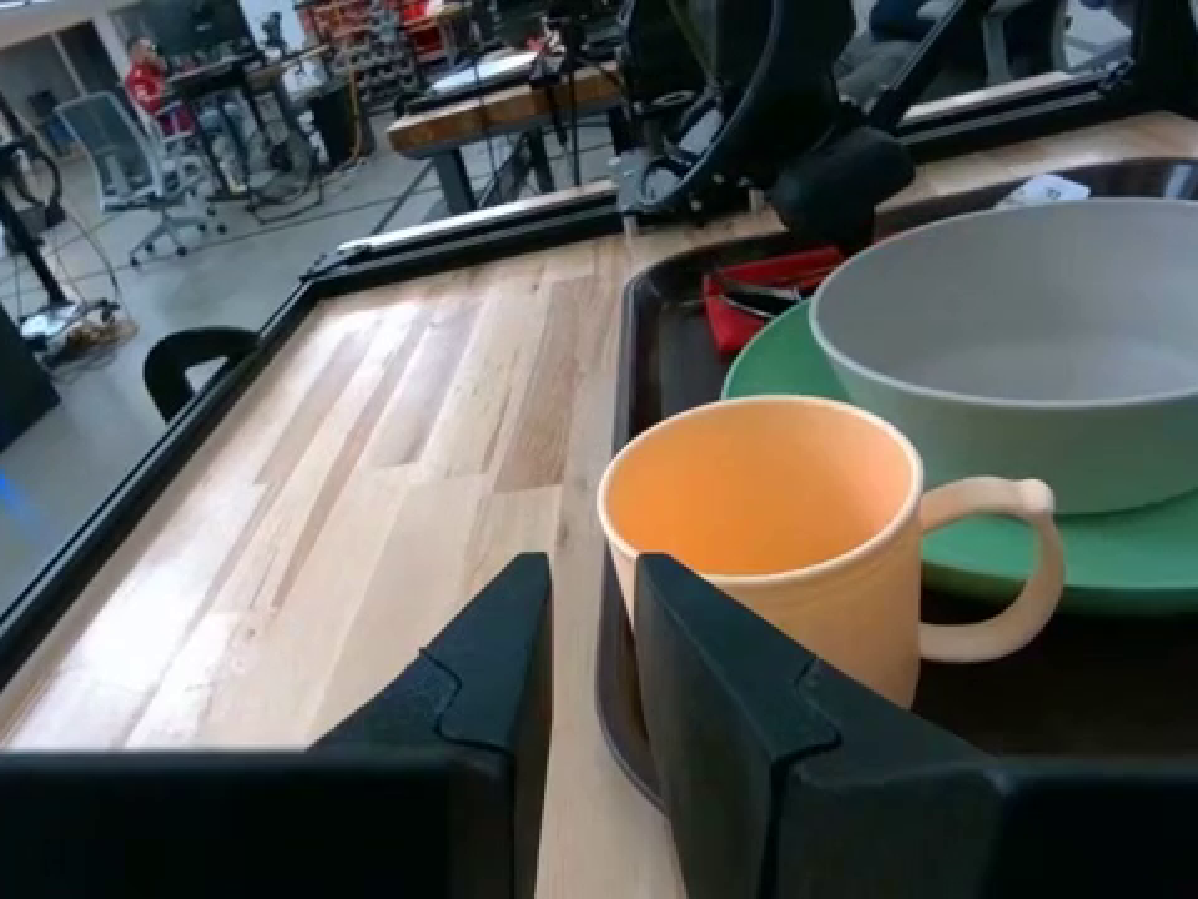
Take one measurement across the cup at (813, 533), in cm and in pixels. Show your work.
Physical size ~ 12.8 cm
Edge pixels: (613, 463), (1048, 616)
Size in the image = sqrt((1048 - 613)**2 + (616 - 463)**2) = 461 px
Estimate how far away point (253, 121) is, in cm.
478.8
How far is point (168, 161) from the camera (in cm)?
468.4
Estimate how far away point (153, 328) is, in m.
3.739
